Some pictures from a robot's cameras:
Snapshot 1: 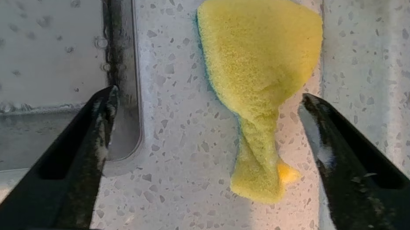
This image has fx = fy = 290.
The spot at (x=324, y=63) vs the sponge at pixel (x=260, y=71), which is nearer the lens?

sponge at pixel (x=260, y=71)

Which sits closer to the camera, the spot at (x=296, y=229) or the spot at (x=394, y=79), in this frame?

spot at (x=394, y=79)

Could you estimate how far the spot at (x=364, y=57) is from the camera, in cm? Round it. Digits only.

14

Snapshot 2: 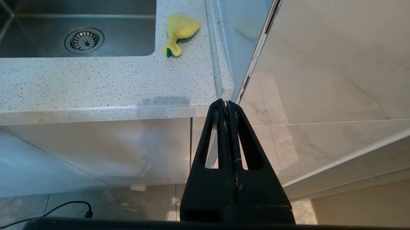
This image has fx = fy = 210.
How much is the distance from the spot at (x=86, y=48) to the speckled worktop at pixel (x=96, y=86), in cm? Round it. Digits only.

42

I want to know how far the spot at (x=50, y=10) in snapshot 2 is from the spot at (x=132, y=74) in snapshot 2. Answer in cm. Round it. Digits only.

61

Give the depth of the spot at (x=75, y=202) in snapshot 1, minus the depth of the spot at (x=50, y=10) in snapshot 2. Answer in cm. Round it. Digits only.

-59

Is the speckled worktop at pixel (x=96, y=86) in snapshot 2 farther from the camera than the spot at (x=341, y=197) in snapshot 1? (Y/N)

Y

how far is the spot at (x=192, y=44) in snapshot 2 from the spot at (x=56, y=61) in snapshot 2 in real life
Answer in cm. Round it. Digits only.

21

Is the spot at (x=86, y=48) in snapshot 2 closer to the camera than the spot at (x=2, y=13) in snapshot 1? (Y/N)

N

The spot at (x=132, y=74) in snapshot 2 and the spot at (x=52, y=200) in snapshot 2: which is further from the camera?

spot at (x=52, y=200) in snapshot 2

